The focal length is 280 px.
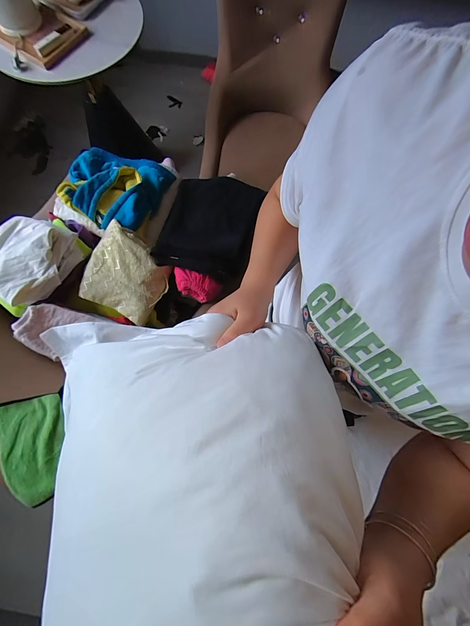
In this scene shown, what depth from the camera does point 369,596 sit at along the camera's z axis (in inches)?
7.05

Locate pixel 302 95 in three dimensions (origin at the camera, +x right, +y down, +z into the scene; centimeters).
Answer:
(29.1, -93.7, 119.3)

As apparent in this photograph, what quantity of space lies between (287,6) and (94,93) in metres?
0.853

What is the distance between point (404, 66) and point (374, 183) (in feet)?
0.235

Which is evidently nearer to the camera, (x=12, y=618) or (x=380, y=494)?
(x=380, y=494)

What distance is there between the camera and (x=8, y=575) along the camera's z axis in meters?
1.140

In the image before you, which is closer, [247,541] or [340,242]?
[247,541]

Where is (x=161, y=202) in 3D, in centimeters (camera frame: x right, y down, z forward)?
(-22.4, -33.7, 84.6)

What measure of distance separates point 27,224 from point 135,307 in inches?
13.73

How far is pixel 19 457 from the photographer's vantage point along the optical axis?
0.479 metres

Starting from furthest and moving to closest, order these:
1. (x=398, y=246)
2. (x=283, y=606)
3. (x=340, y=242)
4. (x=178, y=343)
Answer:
(x=178, y=343) → (x=340, y=242) → (x=398, y=246) → (x=283, y=606)

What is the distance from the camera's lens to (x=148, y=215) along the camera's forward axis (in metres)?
0.819

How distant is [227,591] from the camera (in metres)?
0.171

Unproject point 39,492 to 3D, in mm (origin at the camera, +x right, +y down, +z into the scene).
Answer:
(-330, 303, 469)

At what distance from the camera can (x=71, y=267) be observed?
762 mm

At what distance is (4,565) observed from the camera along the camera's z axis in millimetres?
1164

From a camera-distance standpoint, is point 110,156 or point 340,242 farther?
point 110,156

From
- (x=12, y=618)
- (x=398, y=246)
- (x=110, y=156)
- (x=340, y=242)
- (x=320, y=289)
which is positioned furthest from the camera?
(x=12, y=618)

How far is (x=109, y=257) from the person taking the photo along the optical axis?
2.445 ft

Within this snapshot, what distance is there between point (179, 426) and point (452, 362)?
226mm

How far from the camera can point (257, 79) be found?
3.596ft

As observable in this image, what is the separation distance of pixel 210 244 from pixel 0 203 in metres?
1.584

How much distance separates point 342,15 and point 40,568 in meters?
2.425
